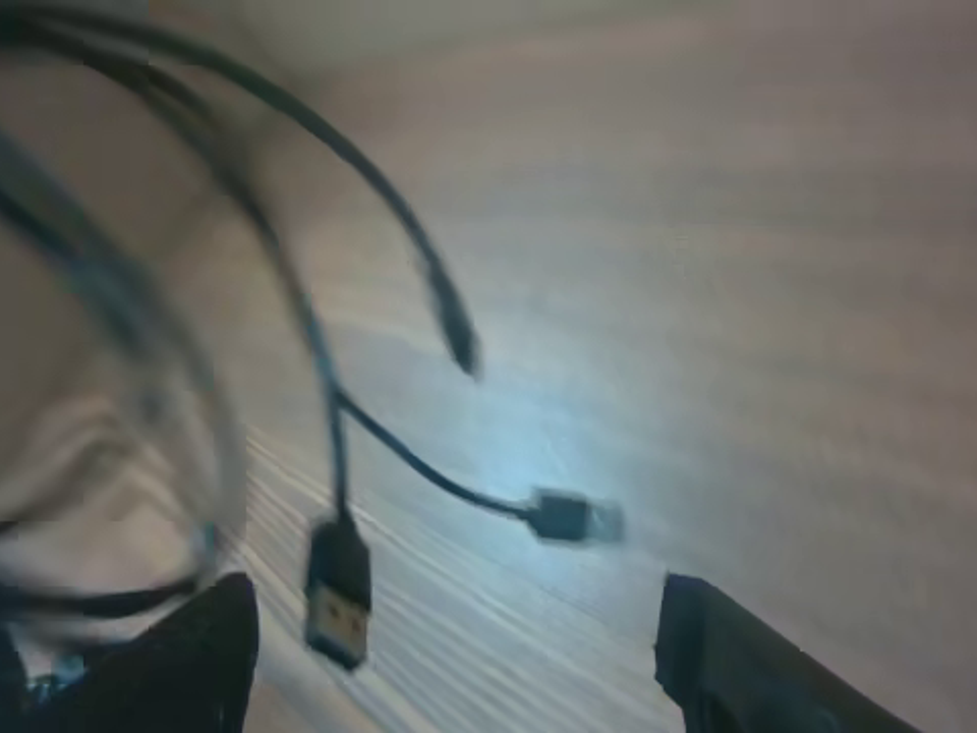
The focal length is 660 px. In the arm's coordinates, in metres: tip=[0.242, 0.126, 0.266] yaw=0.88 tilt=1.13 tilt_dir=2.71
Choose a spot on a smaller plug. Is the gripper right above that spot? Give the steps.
Smaller plug: at (566, 516)
Where the gripper would land: below the image
Error right in the image ≈ -0.083 m
Error up in the image ≈ 0.136 m
Image right, in the arm's axes = (cos(yaw), sin(yaw)) = (cos(0.88), sin(0.88)) = (0.637, 0.771)
Image up, in the arm's axes = (-sin(yaw), cos(yaw)) = (-0.771, 0.637)
Move = error right * image right + error up * image up = -0.083 * (0.637, 0.771) + 0.136 * (-0.771, 0.637) = (-0.158, 0.023) m
Target = tip + move = (0.242, 0.126) + (-0.158, 0.023) = (0.084, 0.149) m
Distance to move = sqrt((-0.158)^2 + 0.023^2) = 0.160 m
Lined up (within 0.02 m)? 0.160 >= 0.02, so no
